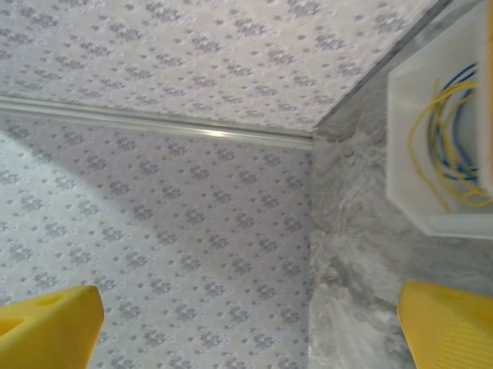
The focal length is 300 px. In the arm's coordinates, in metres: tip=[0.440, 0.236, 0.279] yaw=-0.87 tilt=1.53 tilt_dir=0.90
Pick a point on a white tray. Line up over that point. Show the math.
White tray: pixel (404, 92)
Where the gripper would land: right of the image
Offset right in the image ≈ 0.001 m
Offset up in the image ≈ 0.265 m
Image right, in the arm's axes = (cos(yaw), sin(yaw)) = (cos(-0.87), sin(-0.87)) = (0.645, -0.764)
Image up, in the arm's axes = (-sin(yaw), cos(yaw)) = (0.764, 0.645)
Move = offset right × image right + offset up × image up = 0.001 × (0.645, -0.764) + 0.265 × (0.764, 0.645) = (0.203, 0.170) m
New position = tip + move = (0.440, 0.236) + (0.203, 0.170) = (0.643, 0.406) m
Distance to move = √(0.203² + 0.170²) = 0.265 m
Lined up already (within 0.02 m)? 0.265 ≥ 0.02, so no
